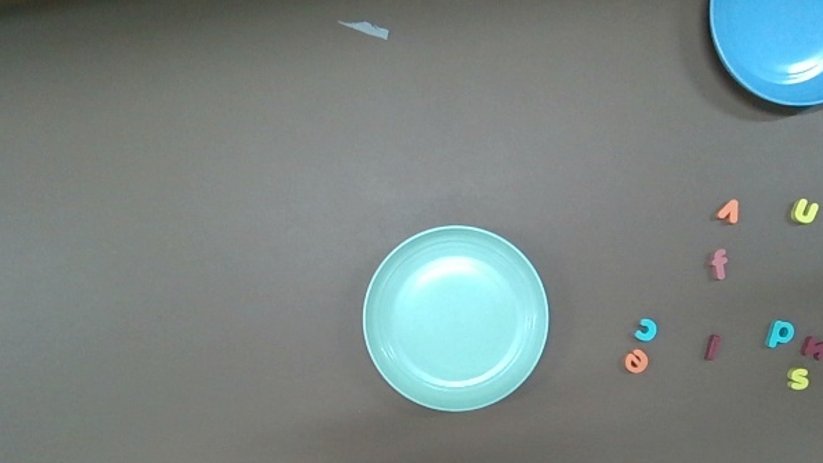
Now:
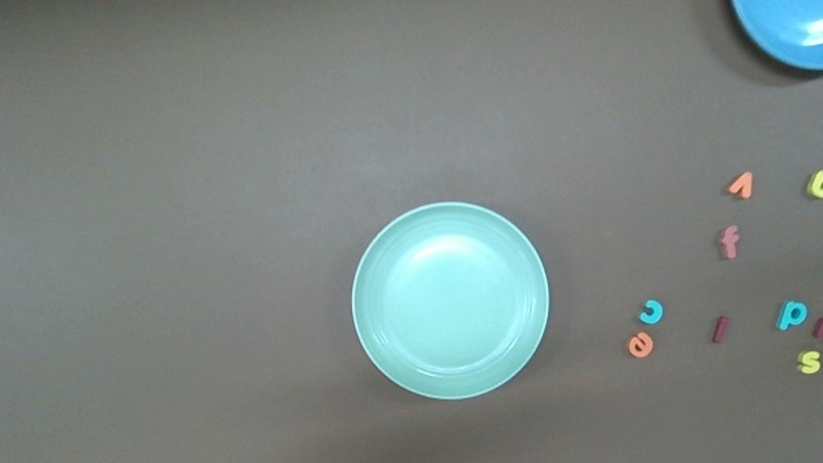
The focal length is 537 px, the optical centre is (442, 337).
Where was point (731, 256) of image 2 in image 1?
[720, 277]
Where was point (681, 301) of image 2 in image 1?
[674, 320]
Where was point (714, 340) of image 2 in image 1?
[706, 357]
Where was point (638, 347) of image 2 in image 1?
[634, 363]
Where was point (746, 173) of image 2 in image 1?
[732, 200]
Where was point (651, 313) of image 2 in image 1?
[645, 330]
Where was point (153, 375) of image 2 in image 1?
[173, 387]
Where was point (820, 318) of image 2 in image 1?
[807, 337]
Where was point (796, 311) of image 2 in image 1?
[783, 330]
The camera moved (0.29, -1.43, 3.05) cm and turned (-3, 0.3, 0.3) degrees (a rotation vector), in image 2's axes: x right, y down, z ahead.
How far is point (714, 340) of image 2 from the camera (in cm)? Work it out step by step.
Match in image 1: (706, 357)
Lens distortion: small
Without the rotation = (706, 357) rotated by (3, -0.3, -0.3) degrees = (702, 327)
Disparity in y = 327 − 340 = -13 px
Pixels from centre = 327 − 337 = -10 px
Depth = (focal length × move down − pixels from centre × move ahead) ÷ disparity = (537 × (-1.43) − (-10) × 3.05) ÷ (-13) = (-767.91 − (-30.5)) ÷ (-13) = -737.41 ÷ (-13) = 56.7 cm
